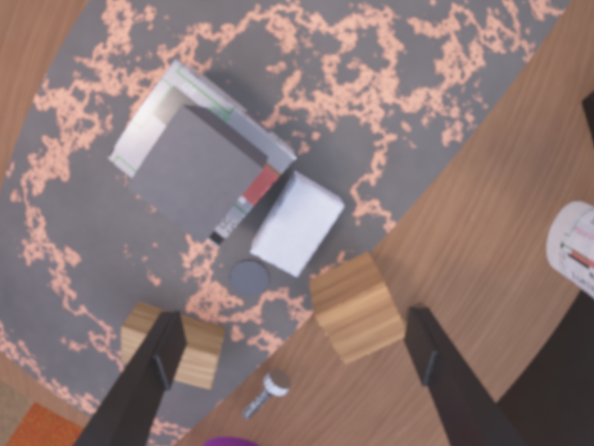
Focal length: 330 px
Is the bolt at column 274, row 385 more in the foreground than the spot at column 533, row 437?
Yes.

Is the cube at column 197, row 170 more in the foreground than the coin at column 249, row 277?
Yes.

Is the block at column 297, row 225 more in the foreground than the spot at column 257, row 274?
Yes.

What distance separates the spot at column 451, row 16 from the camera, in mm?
151mm.

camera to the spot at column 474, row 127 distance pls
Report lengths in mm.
172mm.

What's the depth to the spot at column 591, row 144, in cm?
17.6cm.

